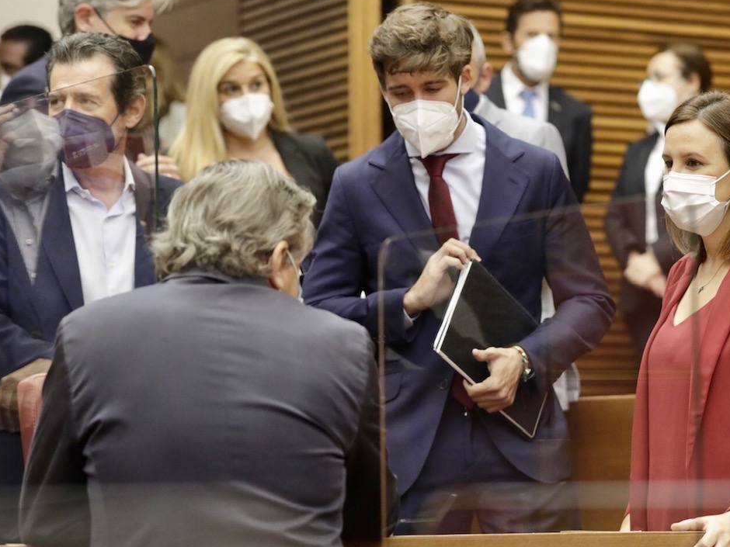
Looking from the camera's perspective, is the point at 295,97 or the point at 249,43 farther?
the point at 295,97

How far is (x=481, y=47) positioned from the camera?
8.06 m

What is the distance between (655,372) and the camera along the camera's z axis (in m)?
5.01

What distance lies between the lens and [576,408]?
5.36m

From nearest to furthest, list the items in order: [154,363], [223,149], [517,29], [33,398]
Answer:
[154,363], [33,398], [223,149], [517,29]

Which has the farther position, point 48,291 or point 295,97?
point 295,97

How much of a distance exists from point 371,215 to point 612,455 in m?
1.04

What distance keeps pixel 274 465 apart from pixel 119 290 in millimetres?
1410

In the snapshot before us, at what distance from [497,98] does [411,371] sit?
490cm

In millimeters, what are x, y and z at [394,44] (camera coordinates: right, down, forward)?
(65, -510, 6052)

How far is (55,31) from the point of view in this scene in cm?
1145

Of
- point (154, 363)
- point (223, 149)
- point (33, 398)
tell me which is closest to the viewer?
point (154, 363)

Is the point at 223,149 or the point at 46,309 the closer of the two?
the point at 46,309

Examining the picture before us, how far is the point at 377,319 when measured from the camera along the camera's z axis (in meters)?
5.30

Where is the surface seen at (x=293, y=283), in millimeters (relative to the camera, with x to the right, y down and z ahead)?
(-119, 17, 4570)

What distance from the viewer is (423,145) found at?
6.08 meters

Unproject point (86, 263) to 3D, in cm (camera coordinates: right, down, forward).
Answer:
(-56, -2, 550)

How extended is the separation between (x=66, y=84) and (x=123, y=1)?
1365 mm

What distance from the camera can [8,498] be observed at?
4.58 metres

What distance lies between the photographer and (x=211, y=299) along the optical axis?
4.26 meters

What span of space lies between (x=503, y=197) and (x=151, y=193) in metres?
0.83

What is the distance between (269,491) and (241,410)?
0.43 ft

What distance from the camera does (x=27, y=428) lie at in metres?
4.98
